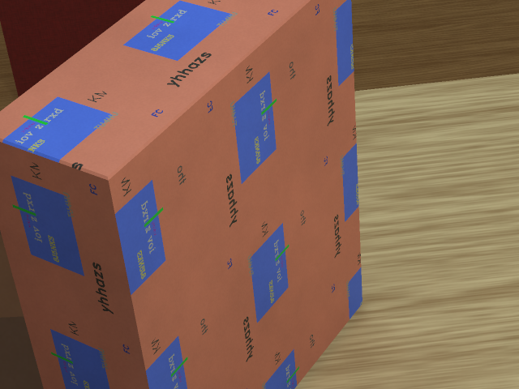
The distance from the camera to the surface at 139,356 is 46 centimetres.
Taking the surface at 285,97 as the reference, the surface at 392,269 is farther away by 15 centimetres.
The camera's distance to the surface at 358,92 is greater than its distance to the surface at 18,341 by 15 centimetres.
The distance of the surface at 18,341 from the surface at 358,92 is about 28 centimetres.
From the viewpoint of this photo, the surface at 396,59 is 217 centimetres away.
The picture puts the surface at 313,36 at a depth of 50 centimetres.
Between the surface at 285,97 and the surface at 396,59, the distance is 171 centimetres.
